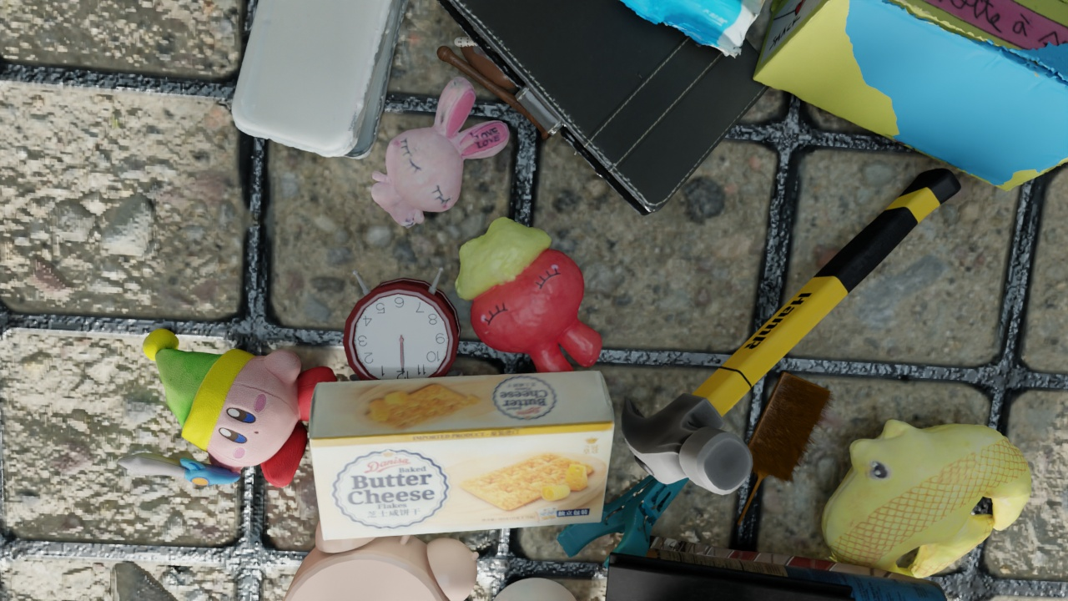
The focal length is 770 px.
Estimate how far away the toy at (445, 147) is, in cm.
55.0
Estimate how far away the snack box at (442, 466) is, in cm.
55.3
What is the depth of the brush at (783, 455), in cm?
61.5
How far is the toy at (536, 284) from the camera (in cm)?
57.0
